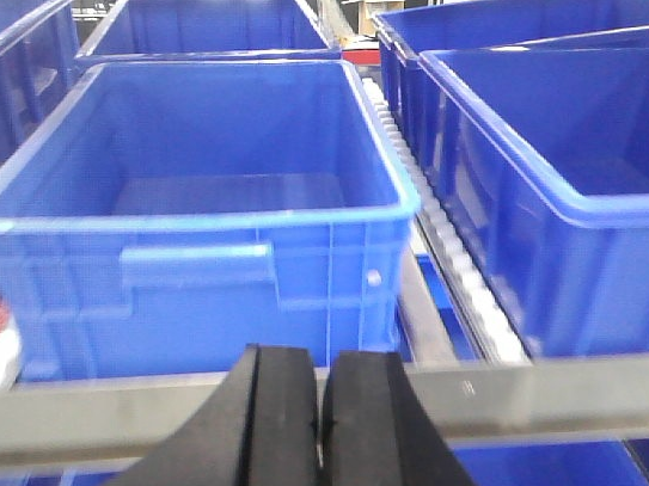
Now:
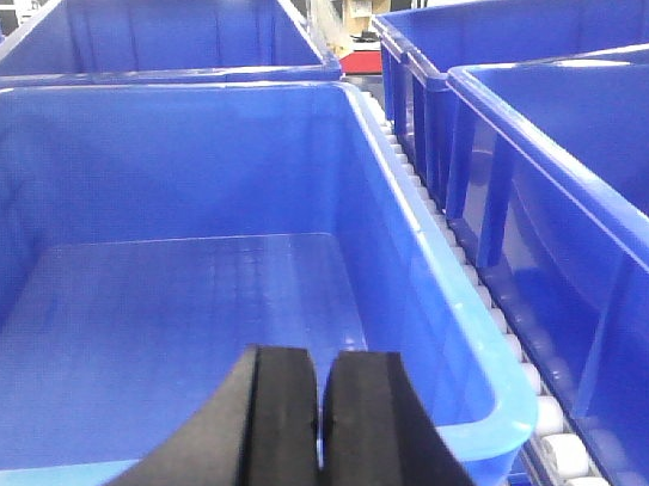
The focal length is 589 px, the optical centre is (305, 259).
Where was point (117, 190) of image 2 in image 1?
[180, 138]
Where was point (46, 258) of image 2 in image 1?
[129, 187]
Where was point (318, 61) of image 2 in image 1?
[325, 46]
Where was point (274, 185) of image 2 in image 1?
[292, 136]
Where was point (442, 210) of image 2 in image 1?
[419, 162]
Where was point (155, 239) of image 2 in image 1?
[206, 176]
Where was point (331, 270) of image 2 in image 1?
[331, 196]
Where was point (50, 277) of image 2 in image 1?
[134, 198]
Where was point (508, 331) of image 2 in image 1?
[455, 236]
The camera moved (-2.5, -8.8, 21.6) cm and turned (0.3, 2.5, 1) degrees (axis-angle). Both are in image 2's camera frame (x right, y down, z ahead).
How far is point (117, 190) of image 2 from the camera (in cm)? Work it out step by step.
Match in image 1: (180, 138)
Lens distortion: small
With the camera's turn undone = (180, 138) rotated by (-0.3, -2.5, -1) degrees = (151, 142)
Parallax in y = 142 - 190 = -48 px
Pixels from centre = 142 - 259 = -117 px
Depth = (focal length × move down - pixels from centre × move ahead) / parallax = (589 × (-8.8) - (-117) × 21.6) / (-48) = (-5183.2 - (-2527.2)) / (-48) = -2656 / (-48) = 55.3 cm
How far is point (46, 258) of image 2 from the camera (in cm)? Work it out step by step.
Match in image 1: (129, 187)
Lens distortion: small
With the camera's turn undone = (129, 187) rotated by (-0.3, -2.5, -1) degrees = (100, 192)
Parallax in y = 192 - 258 = -66 px
Pixels from centre = 192 - 259 = -67 px
Depth = (focal length × move down - pixels from centre × move ahead) / parallax = (589 × (-8.8) - (-67) × 21.6) / (-66) = (-5183.2 - (-1447.2)) / (-66) = -3736 / (-66) = 56.6 cm
